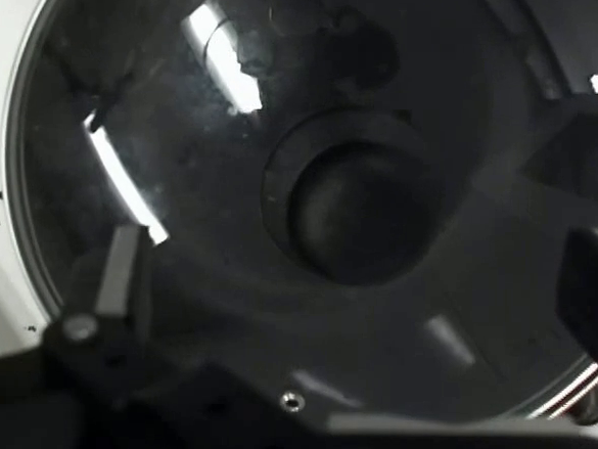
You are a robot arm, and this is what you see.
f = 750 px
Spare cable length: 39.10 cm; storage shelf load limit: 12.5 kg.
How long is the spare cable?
The spare cable is 39.10 cm long.
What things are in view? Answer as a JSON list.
["large round glossy dark surface", "dark round shape in the middle", "black gripper parts", "small metal screw or ring", "bright light reflections"]
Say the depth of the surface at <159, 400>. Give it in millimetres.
92 mm
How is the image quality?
The image is dark and somewhat blurry, with bright glare on the glossy surface.
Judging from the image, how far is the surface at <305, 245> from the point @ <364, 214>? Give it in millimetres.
19 mm
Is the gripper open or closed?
It appears open.
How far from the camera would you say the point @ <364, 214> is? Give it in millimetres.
213 mm
